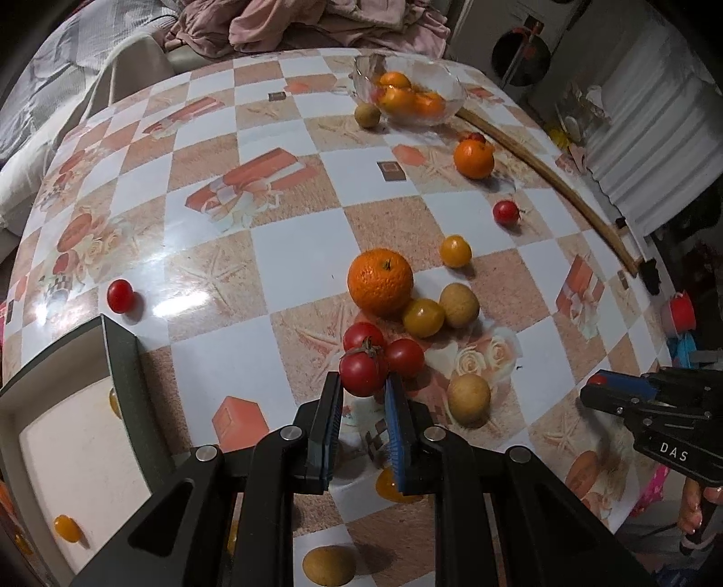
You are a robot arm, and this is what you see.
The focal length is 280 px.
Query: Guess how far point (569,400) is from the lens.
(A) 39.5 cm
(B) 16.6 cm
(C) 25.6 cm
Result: B
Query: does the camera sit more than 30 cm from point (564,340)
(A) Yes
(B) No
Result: B
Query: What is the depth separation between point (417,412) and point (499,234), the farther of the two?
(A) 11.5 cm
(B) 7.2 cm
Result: A
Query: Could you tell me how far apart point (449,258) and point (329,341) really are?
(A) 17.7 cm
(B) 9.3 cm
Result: B
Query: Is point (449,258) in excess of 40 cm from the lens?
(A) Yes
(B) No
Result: B
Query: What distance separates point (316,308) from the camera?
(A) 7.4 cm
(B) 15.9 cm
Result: B
